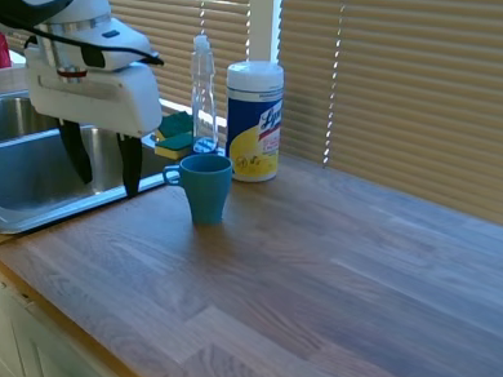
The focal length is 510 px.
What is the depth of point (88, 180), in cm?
71.0
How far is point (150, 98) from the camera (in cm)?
56.5
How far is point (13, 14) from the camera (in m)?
0.453
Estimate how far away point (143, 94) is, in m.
0.556
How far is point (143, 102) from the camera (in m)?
0.558
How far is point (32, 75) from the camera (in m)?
0.633
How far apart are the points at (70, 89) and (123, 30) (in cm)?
9.8
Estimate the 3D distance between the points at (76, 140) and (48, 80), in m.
0.082
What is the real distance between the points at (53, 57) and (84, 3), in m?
0.067
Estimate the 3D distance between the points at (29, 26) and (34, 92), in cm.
18.6
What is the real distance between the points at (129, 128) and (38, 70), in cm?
15.1
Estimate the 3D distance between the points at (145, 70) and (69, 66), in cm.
8.3
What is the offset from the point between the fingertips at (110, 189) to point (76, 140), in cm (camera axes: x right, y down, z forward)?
-4.0, -6.2, -2.1
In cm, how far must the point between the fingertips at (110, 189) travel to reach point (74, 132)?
8.7
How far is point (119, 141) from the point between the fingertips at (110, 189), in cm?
9.8
